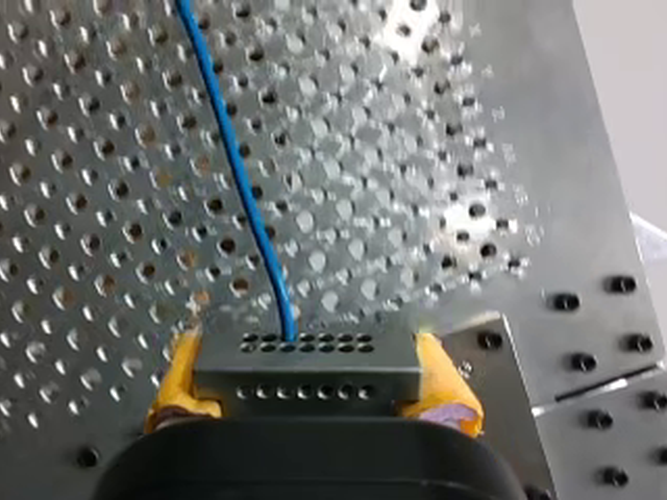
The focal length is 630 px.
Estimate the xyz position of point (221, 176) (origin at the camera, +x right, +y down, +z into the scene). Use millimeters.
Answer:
(-53, -35, 295)

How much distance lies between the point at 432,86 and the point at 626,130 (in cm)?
11.2

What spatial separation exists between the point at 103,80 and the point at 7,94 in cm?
4.3

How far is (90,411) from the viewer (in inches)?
11.47

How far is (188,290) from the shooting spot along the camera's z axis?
29.5 cm

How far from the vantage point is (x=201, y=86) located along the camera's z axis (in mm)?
292

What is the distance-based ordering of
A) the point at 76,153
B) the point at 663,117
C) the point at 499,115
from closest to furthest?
1. the point at 76,153
2. the point at 499,115
3. the point at 663,117

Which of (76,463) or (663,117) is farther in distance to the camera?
(663,117)

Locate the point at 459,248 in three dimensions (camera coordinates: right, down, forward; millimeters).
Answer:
(61, 0, 309)

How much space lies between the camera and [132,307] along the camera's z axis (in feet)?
0.96

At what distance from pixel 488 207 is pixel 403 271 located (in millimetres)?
52

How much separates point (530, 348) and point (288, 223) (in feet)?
0.44

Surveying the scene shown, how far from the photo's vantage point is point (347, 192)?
30.2cm

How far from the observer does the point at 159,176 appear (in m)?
0.29

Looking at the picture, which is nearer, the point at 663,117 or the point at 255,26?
the point at 255,26

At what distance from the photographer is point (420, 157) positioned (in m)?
0.30

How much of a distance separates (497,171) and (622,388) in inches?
4.91

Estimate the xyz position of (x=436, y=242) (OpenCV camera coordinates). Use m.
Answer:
(0.050, -0.003, 0.307)

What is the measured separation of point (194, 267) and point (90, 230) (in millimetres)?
51

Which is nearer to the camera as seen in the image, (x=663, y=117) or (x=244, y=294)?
(x=244, y=294)

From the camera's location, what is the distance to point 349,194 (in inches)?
11.88

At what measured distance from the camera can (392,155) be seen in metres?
0.30

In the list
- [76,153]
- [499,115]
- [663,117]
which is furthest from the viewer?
[663,117]
